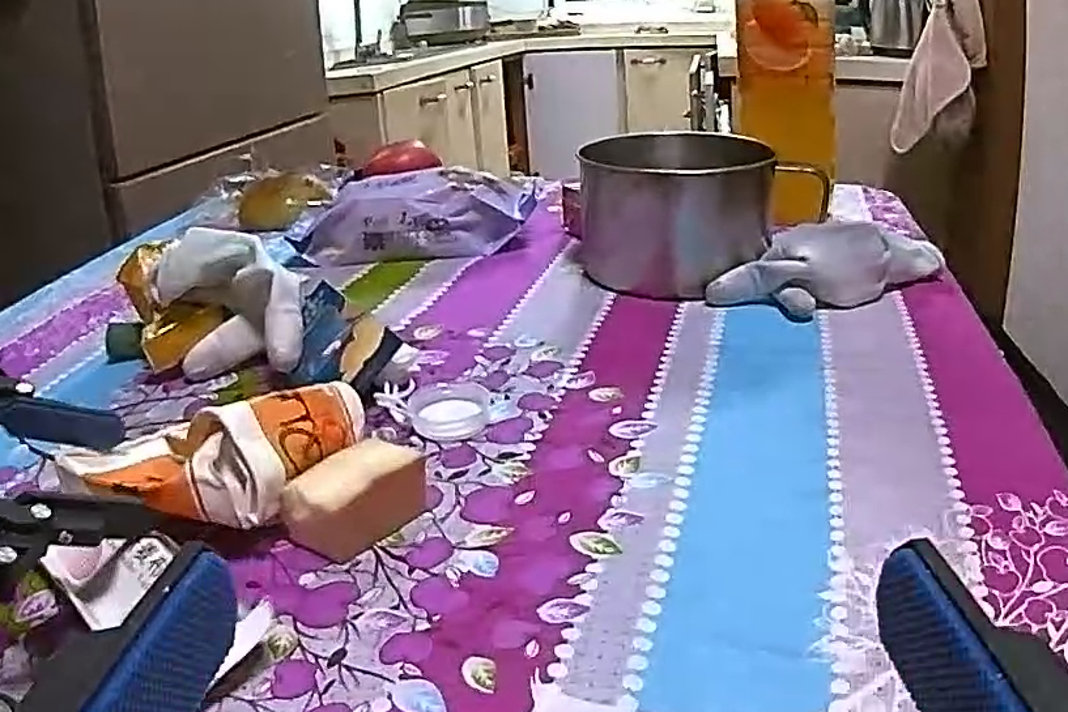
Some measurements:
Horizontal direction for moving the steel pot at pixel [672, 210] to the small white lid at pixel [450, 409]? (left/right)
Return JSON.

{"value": "left"}

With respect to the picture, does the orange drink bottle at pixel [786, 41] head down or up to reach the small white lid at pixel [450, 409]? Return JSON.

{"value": "down"}

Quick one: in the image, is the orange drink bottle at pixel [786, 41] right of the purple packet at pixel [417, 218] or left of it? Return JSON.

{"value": "right"}

